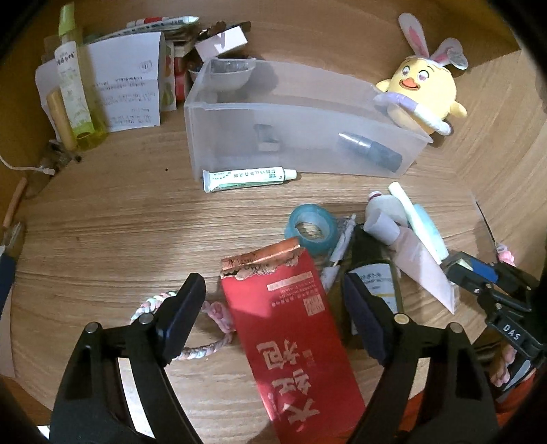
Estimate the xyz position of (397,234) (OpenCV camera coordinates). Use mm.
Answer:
(93, 10, 138)

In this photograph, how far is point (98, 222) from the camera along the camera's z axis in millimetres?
143

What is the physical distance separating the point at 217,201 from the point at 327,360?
0.480ft

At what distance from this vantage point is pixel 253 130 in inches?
6.06

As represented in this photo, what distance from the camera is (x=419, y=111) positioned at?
0.261m

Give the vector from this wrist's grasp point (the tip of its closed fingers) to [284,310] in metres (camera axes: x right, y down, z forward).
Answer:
(0.006, 0.013, -0.025)

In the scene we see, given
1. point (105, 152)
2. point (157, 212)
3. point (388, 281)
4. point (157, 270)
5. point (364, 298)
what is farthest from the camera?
point (105, 152)

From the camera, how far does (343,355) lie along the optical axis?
0.096 m

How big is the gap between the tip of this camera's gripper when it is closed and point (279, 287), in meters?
0.020

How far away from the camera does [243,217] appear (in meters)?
0.171

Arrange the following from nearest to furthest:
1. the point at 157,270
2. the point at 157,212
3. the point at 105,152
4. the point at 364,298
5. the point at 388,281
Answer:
the point at 364,298 < the point at 388,281 < the point at 157,270 < the point at 157,212 < the point at 105,152

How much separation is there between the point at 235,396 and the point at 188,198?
0.520 ft

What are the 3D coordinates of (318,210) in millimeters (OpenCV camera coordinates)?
(36, -8, 164)

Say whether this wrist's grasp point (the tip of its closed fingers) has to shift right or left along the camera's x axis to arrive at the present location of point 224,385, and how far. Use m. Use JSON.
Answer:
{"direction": "left", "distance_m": 0.030}

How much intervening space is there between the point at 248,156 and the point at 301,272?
11.3 cm

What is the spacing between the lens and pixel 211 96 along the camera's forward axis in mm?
247

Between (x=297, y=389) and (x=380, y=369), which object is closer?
(x=297, y=389)

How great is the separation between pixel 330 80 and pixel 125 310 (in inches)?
14.27

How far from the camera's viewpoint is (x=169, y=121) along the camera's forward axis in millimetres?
239

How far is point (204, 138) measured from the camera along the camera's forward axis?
5.87 inches

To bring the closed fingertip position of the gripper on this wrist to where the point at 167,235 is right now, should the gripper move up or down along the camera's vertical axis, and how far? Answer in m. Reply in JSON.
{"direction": "up", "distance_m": 0.024}

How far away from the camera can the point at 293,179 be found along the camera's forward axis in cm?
20.5

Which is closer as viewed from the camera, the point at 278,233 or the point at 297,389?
the point at 297,389

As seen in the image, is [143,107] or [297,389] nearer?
[297,389]

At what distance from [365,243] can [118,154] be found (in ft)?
0.902

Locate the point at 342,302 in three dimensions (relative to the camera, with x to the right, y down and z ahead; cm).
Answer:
(5.0, 5.9, 14.0)

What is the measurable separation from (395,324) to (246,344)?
3.01 inches
